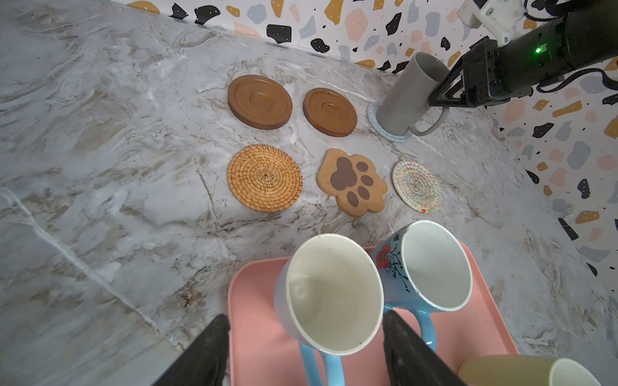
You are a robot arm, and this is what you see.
[request] whats the distance to the rattan coaster located at column 263, row 176 from the gripper fingers
In mm, please. A rough figure will do. Reply in plain English.
[reply] The Euclidean distance from the gripper fingertips to the rattan coaster located at column 263, row 176 is 236 millimetres.
[request] Where does the grey-blue woven coaster located at column 372, row 123 lie vertically with respect to the gripper's line of approach, according to the wrist camera, in mm? A rough figure will do. Reply in plain English.
[reply] The vertical component of the grey-blue woven coaster located at column 372, row 123's offset from the gripper axis, in the wrist image, is 20 millimetres up.
[request] Please say whether the flowered light blue mug located at column 432, row 263 lies to the right of the robot's hand. True or false?
[reply] True
[request] Sideways, where's the grey-blue woven coaster located at column 372, row 123 compared to the fingertips, in mm? A rough figure will do. Reply in plain English.
[reply] Taken left-right from the claw, the grey-blue woven coaster located at column 372, row 123 is located 138 millimetres right.
